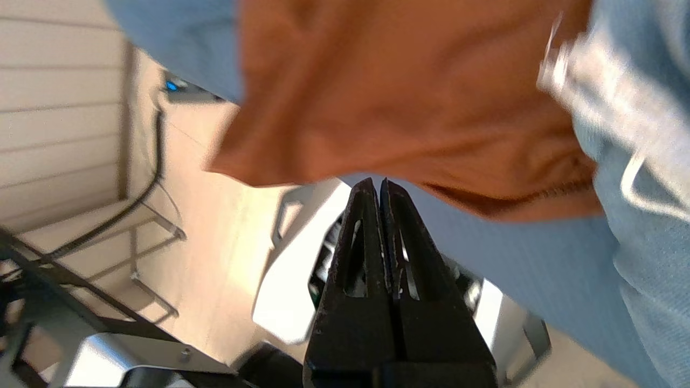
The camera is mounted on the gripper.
Question: Could you figure out which of the brown shorts at (409, 97) and pixel (523, 127) is farther away?
Answer: brown shorts at (409, 97)

Question: How far back from the lens is pixel (400, 131), in centimetres? Number only.
Answer: 19.4

Question: the depth at pixel (435, 159), in centimetres? Number only.
Answer: 19.5

Question: Say which is more distant from the camera: pixel (455, 77) or pixel (522, 276).
Answer: pixel (522, 276)

Question: What depth does the camera see pixel (609, 244) at, in centimetres? Number only.
Answer: 18.4

Question: Where along the depth axis is pixel (559, 137), counting from the camera, in centimetres? Number only.
Answer: 16.2

